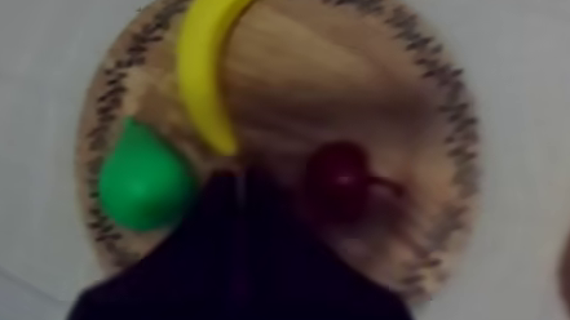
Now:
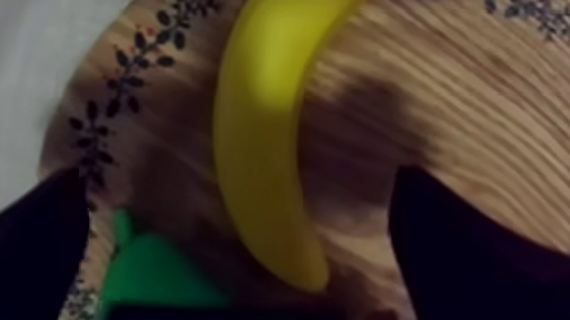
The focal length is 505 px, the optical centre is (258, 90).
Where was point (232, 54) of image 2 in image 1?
[185, 21]
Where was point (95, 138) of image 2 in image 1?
[118, 79]
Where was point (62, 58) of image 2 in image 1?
[104, 44]
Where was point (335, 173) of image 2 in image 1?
[245, 95]
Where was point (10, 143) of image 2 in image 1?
[68, 92]
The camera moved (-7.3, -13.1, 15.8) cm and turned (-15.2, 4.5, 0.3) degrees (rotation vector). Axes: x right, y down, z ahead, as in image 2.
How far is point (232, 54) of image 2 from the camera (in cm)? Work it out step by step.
In image 1: (185, 21)
Lens distortion: small
Without the rotation = (185, 21) rotated by (15.2, -4.5, -0.3) degrees = (136, -126)
Shift in y = -126 - 54 = -180 px
Pixels from centre = -126 - 90 = -216 px
Depth = (focal length * move down - pixels from centre * move ahead) / shift = (505 * (-13.1) - (-216) * 15.8) / (-180) = (-6615.5 - (-3412.8)) / (-180) = -3202.7 / (-180) = 17.8 cm
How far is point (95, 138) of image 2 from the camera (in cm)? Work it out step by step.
In image 1: (118, 79)
Lens distortion: too large to triangulate
Estimated depth: about 21.2 cm
